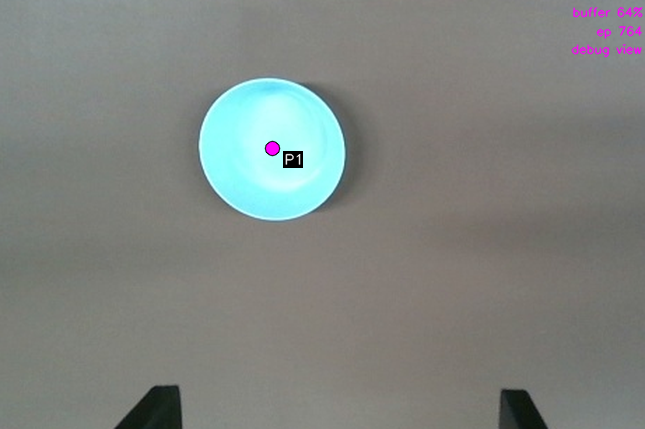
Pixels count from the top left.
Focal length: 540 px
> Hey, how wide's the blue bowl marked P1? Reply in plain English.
Close to 4.9 inches.
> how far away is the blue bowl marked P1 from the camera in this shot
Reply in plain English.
The blue bowl marked P1 sits about 19.3 inches away.
